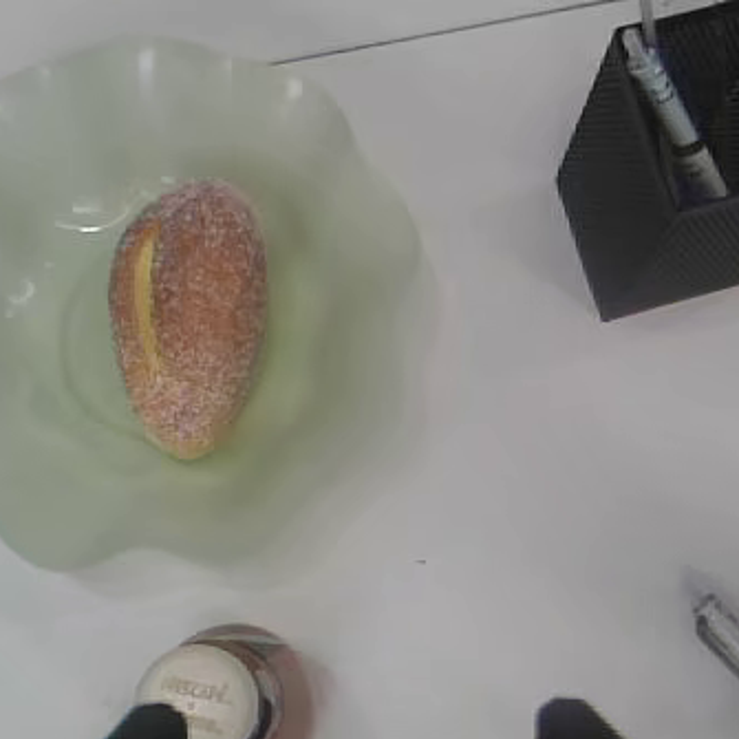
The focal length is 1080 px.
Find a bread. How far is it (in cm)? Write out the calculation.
Location: (188, 292)
Edge pixels: (187, 184), (187, 457)
Span in pixels = 457 - 184 = 273 px
Physical span ≈ 11.1 cm
Distance from the camera = focal length * physical span / span in pixels = 1080 * 11.1 / 273 = 43.9 cm
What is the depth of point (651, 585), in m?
0.456
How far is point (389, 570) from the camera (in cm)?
45.9
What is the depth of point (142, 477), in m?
0.460
